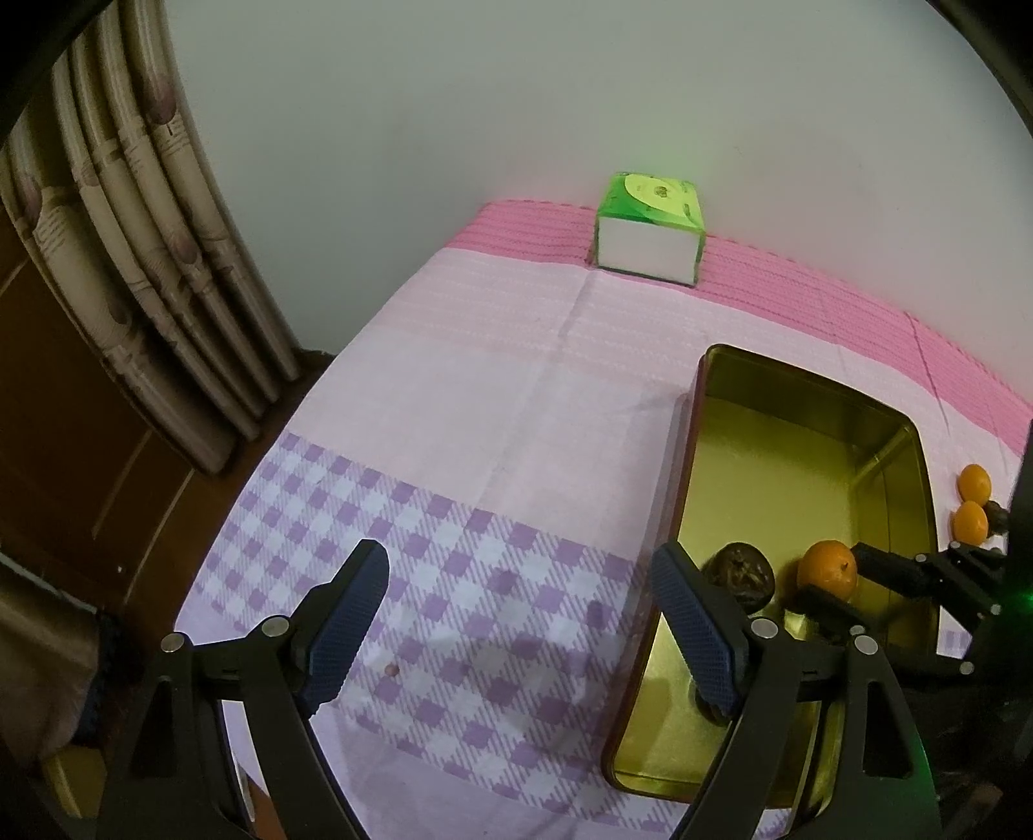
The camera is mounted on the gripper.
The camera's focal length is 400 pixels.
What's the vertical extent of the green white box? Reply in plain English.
I'd say 63 millimeters.
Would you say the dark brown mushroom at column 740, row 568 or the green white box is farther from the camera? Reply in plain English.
The green white box is more distant.
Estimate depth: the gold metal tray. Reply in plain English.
Close to 216 millimeters.
